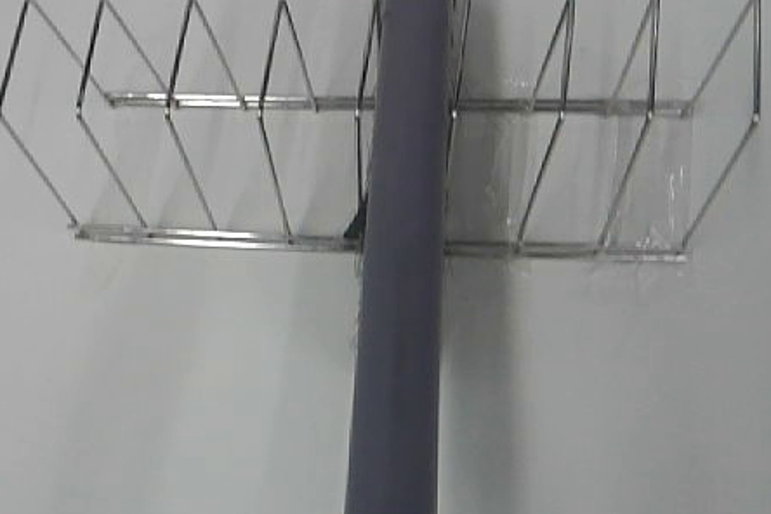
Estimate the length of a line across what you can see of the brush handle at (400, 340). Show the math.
Physical span ≈ 2.6 cm
Opposite edges: (357, 338), (437, 342)
Span in the image = √((437 - 357)² + (342 - 338)²) = 80 px
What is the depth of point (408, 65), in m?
0.34
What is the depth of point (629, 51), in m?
0.44
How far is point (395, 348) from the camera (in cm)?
28.1
